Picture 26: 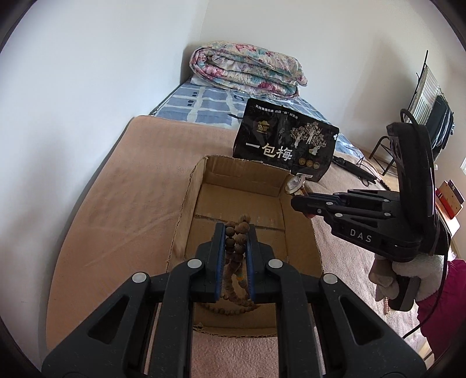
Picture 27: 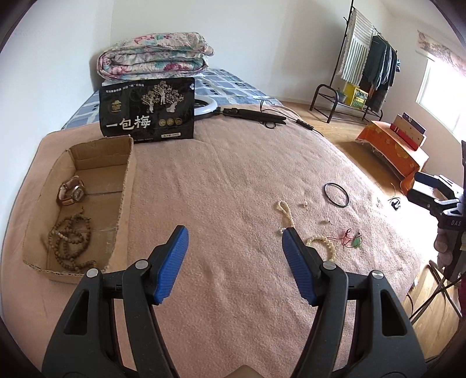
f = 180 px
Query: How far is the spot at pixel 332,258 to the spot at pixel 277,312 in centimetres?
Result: Looks like 12.7 centimetres.
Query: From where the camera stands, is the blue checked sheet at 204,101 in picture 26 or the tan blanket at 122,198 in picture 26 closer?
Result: The tan blanket.
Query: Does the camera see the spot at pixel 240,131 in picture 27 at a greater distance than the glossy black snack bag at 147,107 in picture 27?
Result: yes
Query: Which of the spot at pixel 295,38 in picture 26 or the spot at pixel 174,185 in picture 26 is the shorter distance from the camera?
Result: Looks like the spot at pixel 174,185 in picture 26.
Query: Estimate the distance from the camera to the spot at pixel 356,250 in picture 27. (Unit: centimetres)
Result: The spot at pixel 356,250 in picture 27 sits about 25.8 centimetres away.
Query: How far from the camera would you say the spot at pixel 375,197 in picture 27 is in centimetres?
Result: That's 37.5 centimetres.
